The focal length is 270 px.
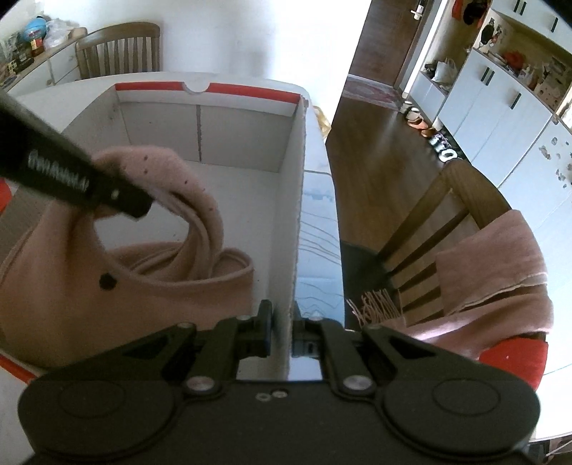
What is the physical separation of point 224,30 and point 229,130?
1.01 metres

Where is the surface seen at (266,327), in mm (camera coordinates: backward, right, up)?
(-105, -6, -33)

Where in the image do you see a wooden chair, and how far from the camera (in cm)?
[447,229], 48.1 cm

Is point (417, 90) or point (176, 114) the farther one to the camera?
point (417, 90)

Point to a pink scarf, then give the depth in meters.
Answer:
(501, 272), 0.315 meters

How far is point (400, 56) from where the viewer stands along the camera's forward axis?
207.6cm

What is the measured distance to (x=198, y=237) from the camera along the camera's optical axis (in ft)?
0.64

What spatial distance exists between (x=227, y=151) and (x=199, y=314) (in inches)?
7.16

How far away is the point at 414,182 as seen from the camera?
1.57m

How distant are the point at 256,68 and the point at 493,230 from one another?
1.14 metres

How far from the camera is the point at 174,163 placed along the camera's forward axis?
154 millimetres

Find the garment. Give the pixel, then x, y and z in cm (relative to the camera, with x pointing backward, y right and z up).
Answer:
(154,258), at (-19.7, -10.1, -1.0)

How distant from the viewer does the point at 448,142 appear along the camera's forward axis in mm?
1824

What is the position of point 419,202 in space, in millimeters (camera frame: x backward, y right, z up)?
(-537, 312, 96)

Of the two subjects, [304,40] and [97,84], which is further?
[304,40]

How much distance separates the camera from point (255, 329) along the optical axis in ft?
0.34

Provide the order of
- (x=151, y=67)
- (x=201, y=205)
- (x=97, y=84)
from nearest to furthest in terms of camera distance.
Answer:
(x=201, y=205)
(x=97, y=84)
(x=151, y=67)

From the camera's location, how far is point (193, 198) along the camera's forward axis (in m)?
0.17

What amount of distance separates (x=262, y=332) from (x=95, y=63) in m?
1.43

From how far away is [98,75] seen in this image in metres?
0.86
